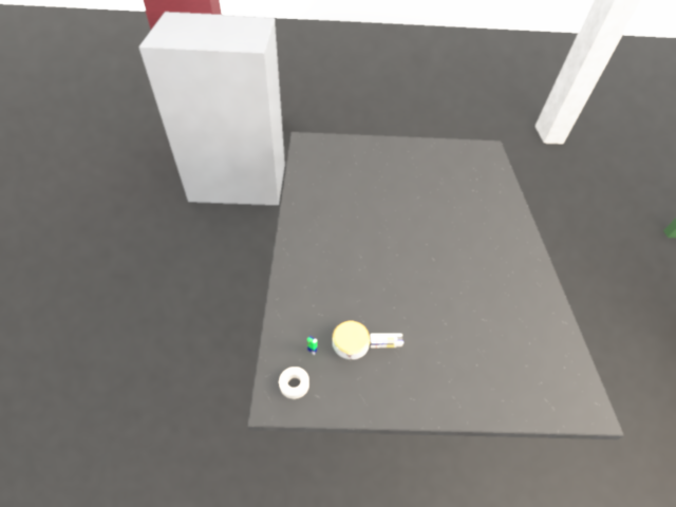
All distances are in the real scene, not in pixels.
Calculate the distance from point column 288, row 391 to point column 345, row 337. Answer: 0.17 metres
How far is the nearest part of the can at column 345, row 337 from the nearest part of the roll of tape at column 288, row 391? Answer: 0.09 metres
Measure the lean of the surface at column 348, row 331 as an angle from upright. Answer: 90°
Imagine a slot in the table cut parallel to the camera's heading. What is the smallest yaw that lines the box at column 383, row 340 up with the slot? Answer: 86°
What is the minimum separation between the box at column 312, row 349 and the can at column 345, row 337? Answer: 0.04 metres
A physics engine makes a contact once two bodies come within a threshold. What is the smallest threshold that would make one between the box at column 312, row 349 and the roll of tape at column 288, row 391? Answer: 0.05 metres
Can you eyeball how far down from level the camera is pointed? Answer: 50°
